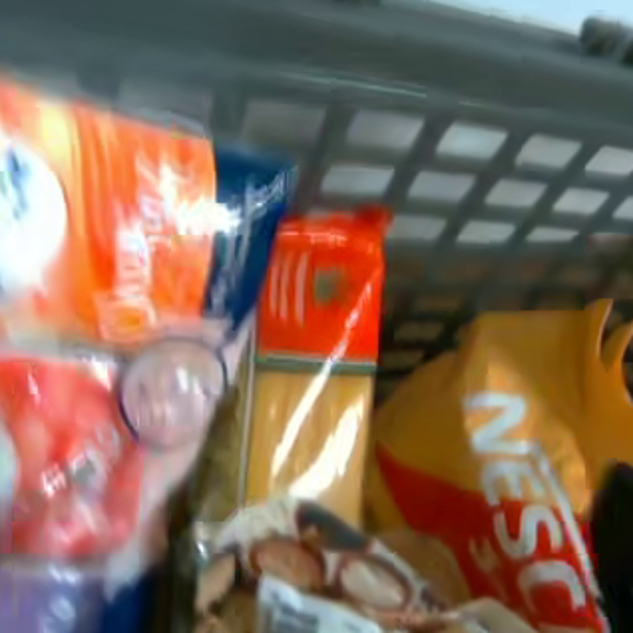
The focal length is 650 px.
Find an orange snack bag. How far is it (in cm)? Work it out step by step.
Position in the image: (510, 422)
Edge pixels: (439, 578), (620, 369)
Span in pixels = sqrt((620 - 439)^2 + (578 - 369)^2) = 276 px
True span ≈ 10.4 cm
Distance = focal length * true span / span in pixels = 650 * 10.4 / 276 = 24.5 cm
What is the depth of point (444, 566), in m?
0.24
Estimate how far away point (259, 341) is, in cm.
22.6
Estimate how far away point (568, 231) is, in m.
0.29
